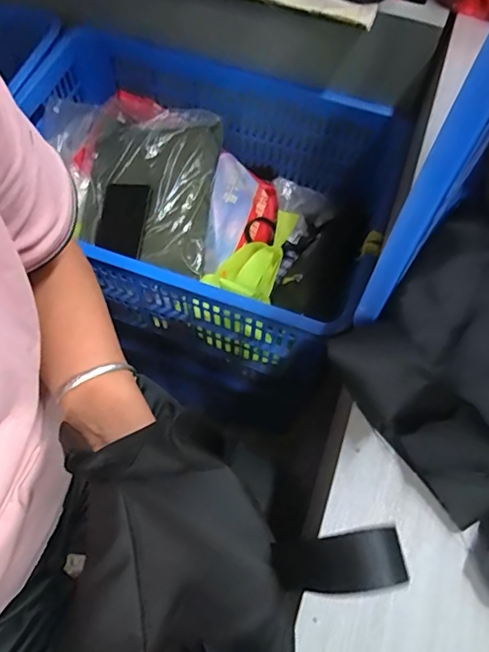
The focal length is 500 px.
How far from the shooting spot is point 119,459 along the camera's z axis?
0.27m

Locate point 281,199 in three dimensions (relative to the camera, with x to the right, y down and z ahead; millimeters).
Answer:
(68, -238, 942)

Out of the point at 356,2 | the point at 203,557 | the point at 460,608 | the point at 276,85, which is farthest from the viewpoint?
the point at 276,85

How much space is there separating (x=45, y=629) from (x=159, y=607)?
0.22 m

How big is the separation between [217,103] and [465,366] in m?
0.67

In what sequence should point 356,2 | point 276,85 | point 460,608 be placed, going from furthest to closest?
point 276,85
point 356,2
point 460,608

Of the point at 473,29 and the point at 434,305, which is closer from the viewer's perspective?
the point at 434,305

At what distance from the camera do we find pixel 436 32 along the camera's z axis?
65.6cm

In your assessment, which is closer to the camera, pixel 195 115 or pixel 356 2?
pixel 356 2

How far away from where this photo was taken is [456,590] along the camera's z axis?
36.6cm

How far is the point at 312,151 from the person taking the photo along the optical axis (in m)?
0.87

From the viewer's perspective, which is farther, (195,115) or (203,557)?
(195,115)

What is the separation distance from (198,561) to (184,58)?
0.81 m

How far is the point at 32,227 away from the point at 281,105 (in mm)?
619

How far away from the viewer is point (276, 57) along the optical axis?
760 millimetres

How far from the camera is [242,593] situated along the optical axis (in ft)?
0.91

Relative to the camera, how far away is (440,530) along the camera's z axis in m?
0.38

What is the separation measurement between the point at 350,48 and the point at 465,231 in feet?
1.21

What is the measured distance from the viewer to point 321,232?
3.201 ft

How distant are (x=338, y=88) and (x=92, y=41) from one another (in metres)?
0.43

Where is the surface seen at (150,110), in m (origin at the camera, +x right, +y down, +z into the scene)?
(-0.169, -0.384, 0.893)

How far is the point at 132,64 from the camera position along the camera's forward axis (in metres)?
0.87

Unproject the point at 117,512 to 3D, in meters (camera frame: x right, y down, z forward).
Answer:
(-0.079, 0.116, 0.303)
